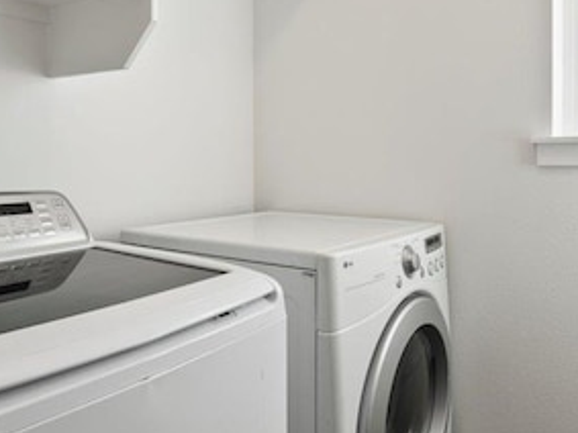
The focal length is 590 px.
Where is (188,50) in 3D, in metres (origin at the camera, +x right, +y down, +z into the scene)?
(-0.35, -0.59, 2.00)

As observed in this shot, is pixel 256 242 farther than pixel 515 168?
No

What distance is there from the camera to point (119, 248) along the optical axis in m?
1.35

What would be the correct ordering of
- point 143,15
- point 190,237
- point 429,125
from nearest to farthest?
point 143,15 → point 190,237 → point 429,125

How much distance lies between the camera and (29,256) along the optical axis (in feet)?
4.15

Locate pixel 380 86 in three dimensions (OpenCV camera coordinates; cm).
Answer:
(31, -45, 197)

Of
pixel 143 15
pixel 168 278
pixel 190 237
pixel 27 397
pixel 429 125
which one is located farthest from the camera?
pixel 429 125

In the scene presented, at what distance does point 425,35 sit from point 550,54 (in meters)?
0.39

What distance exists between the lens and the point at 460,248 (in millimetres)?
1859

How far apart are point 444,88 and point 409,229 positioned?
0.49 meters

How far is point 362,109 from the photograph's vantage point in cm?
202

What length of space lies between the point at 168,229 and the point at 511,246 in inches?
40.2

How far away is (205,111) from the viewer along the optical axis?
2.09m

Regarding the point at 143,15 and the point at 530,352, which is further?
the point at 530,352

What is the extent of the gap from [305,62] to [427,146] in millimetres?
575

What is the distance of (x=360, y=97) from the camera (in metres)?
2.02

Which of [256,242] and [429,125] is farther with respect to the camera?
[429,125]

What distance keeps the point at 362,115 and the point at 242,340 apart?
1.25 metres

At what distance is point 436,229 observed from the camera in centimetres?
179

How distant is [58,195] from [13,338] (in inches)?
29.6

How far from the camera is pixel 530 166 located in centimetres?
173

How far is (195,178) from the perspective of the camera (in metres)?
2.06

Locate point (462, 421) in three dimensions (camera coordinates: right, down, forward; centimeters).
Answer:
(54, 63, 192)
